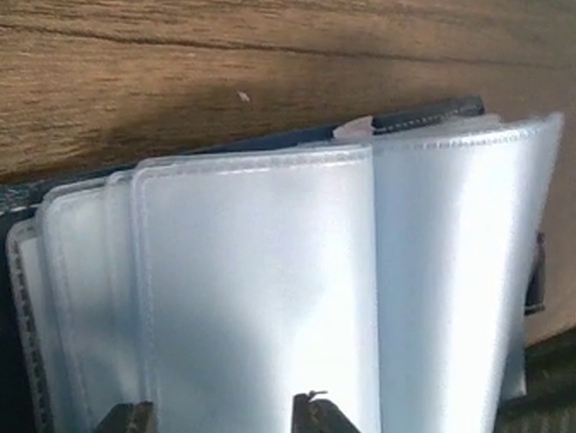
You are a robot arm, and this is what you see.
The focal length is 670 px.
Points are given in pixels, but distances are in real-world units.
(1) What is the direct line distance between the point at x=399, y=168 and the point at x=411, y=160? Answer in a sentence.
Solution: The point at x=411, y=160 lies at a distance from the point at x=399, y=168 of about 3 mm.
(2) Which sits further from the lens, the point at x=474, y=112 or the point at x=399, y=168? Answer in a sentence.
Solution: Comparing the point at x=399, y=168 with the point at x=474, y=112, the object at greater depth is the point at x=474, y=112.
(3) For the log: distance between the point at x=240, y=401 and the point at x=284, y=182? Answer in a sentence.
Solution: In the real scene, the point at x=240, y=401 and the point at x=284, y=182 are separated by 36 mm, point to point.
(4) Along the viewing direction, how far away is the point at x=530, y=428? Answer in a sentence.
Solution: The distance between the lens and the point at x=530, y=428 is 140 mm.
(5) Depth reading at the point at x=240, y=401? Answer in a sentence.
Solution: Seen from the camera, the point at x=240, y=401 lies at a depth of 108 mm.
